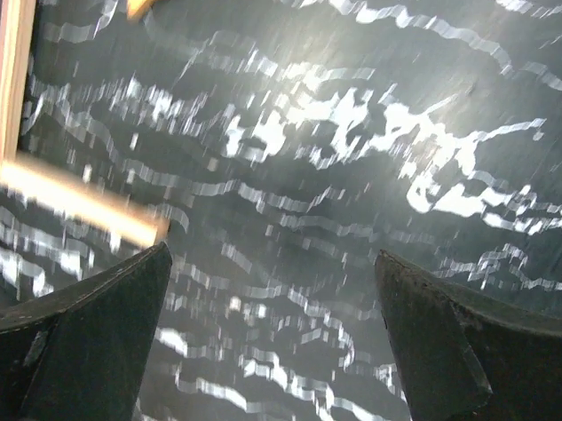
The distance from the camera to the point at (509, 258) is 25cm.
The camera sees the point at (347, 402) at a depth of 29cm.
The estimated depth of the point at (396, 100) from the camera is 23cm.
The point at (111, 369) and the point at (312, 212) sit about 18cm from each other.
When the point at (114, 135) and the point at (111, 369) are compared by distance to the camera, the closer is the point at (111, 369).
